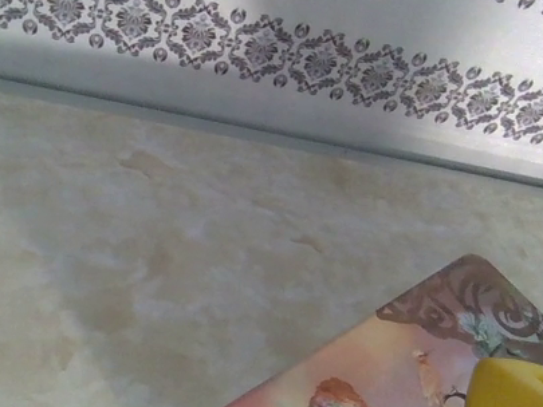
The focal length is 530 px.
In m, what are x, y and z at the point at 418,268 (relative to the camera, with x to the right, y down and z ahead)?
(0.126, 0.056, 0.478)

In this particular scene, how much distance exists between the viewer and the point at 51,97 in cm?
46.1

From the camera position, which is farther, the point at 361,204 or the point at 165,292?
the point at 361,204

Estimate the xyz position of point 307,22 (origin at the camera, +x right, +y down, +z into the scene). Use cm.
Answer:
(3.1, -16.3, 47.6)

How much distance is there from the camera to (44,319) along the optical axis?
0.328 m

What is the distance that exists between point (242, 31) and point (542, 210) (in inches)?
14.68

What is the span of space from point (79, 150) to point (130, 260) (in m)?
0.115

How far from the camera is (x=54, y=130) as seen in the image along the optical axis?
1.420 feet

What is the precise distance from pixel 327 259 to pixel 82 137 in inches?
9.16

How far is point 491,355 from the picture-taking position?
0.327 m

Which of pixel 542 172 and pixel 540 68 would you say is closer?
pixel 540 68

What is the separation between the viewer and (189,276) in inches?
15.31

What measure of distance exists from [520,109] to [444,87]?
0.092 m

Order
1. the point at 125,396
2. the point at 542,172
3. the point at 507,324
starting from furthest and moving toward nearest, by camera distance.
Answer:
the point at 542,172
the point at 507,324
the point at 125,396

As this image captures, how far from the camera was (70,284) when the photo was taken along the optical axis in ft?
1.146

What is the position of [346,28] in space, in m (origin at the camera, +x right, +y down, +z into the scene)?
(0.067, -0.158, 0.486)

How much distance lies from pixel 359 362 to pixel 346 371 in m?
0.011

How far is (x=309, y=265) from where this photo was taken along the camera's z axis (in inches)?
17.19

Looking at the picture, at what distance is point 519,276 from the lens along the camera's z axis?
518mm

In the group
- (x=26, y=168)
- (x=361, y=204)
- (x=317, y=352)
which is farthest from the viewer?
(x=361, y=204)

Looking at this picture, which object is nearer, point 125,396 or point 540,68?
point 125,396

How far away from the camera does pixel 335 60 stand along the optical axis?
50.9cm

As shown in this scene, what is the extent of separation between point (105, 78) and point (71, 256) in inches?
8.07
